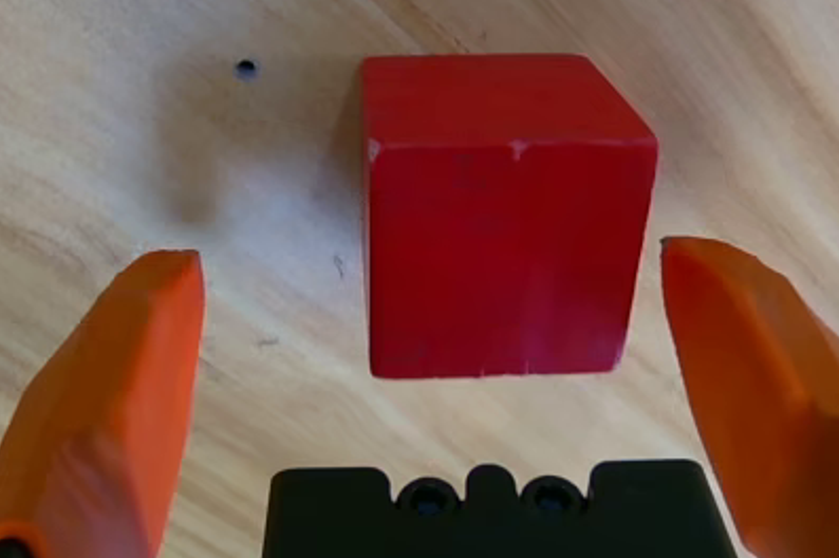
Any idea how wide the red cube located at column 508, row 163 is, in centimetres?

The red cube located at column 508, row 163 is approximately 3.9 cm in width.

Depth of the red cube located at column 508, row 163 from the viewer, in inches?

In camera coordinates, the red cube located at column 508, row 163 has a depth of 4.4 in.

